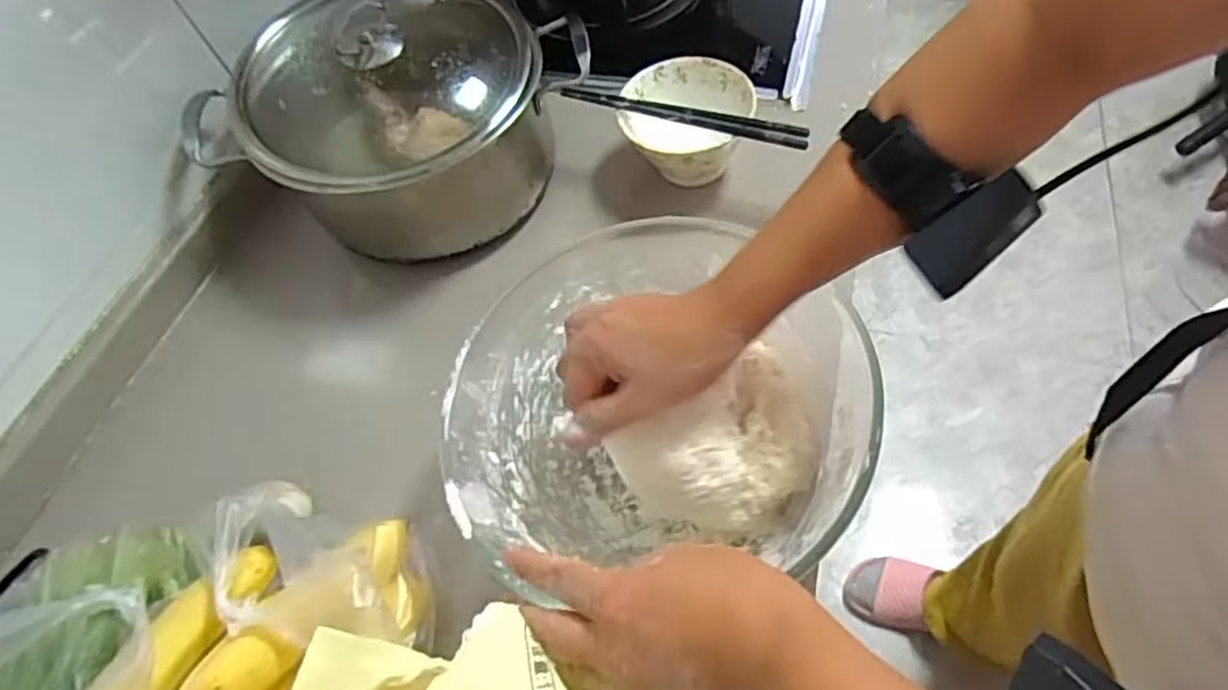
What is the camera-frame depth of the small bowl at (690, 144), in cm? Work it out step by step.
Opposite edges: (617, 116), (755, 115)
Physical span across the view: about 13.0 cm
Span in pixels = sqrt((755 - 617)^2 + (116 - 115)^2) = 138 px
Focal length: about 740 px
Depth = focal length * physical span / span in pixels = 740 * 13.0 / 138 = 69.7 cm
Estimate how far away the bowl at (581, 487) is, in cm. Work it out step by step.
Opposite edges: (442, 407), (884, 407)
Physical span across the view: about 30.3 cm
Span in pixels = 884 - 442 = 442 px
Depth = focal length * physical span / span in pixels = 740 * 30.3 / 442 = 50.7 cm
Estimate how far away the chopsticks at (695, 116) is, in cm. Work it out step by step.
Opposite edges: (547, 88), (808, 140)
Physical span across the view: about 23.6 cm
Span in pixels = sqrt((808 - 547)^2 + (140 - 88)^2) = 266 px
Depth = focal length * physical span / span in pixels = 740 * 23.6 / 266 = 65.7 cm
